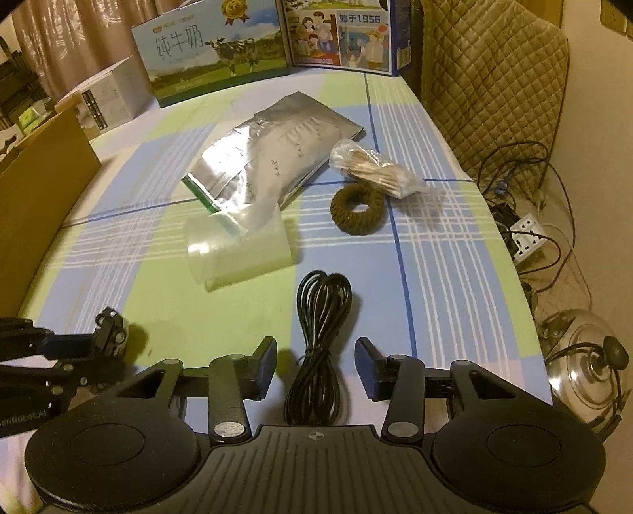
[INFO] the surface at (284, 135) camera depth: 246 millimetres.
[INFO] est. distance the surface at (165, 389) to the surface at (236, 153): 213 millimetres.
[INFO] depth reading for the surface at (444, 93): 490 millimetres.
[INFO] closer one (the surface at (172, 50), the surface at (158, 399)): The surface at (158, 399).
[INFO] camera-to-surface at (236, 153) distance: 233 millimetres.
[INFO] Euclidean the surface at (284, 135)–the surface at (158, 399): 241 millimetres.
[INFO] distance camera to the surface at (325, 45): 424 millimetres.
